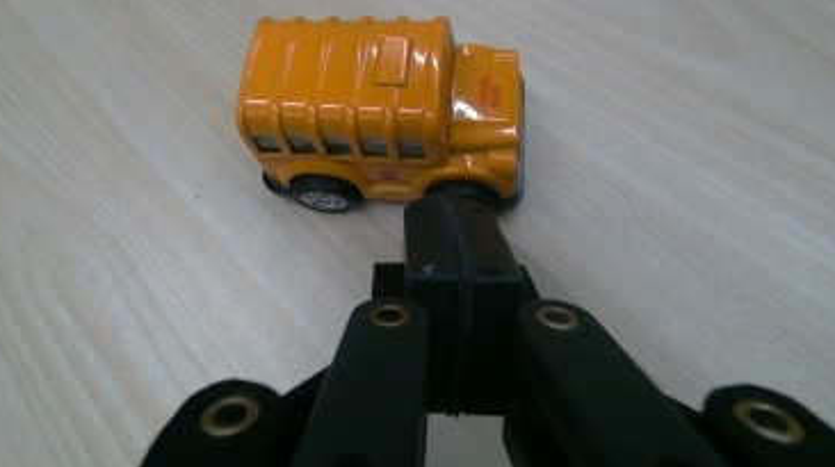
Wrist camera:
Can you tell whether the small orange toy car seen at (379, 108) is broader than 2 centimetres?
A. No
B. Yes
B
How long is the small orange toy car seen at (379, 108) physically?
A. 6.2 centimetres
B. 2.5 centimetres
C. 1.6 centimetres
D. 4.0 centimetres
A
